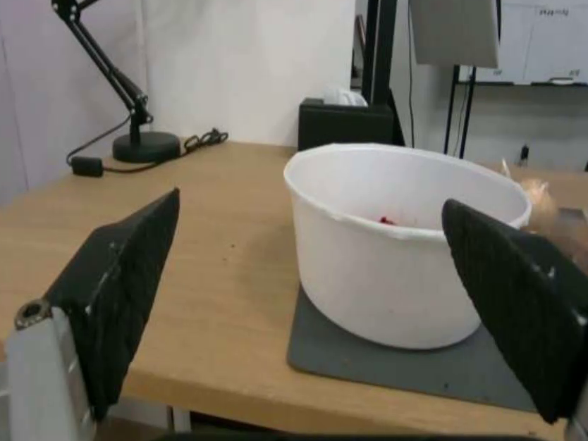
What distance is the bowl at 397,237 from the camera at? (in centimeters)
Roughly 24.4 centimeters from the viewpoint.
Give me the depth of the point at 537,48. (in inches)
The depth is 101.9 inches.
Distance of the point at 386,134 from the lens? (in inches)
Roughly 28.5 inches.
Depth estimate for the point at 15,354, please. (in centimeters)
Looks like 6.3 centimeters.
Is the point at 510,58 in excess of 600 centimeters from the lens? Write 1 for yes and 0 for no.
0
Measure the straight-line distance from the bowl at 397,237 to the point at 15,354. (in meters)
Close to 0.221 meters.
